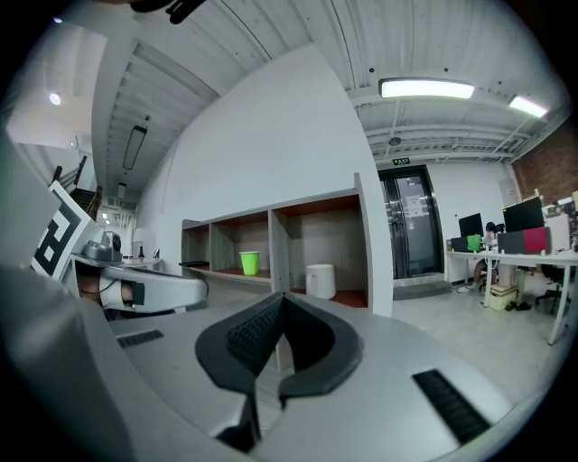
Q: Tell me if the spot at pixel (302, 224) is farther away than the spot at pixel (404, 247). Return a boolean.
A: false
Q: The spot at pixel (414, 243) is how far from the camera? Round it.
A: 232cm
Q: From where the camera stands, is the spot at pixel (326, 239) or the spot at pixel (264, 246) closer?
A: the spot at pixel (326, 239)
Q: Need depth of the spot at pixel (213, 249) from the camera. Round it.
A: 53cm
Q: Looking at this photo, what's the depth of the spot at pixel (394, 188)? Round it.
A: 262cm
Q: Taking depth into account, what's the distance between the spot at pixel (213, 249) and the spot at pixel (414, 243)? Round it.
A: 352cm
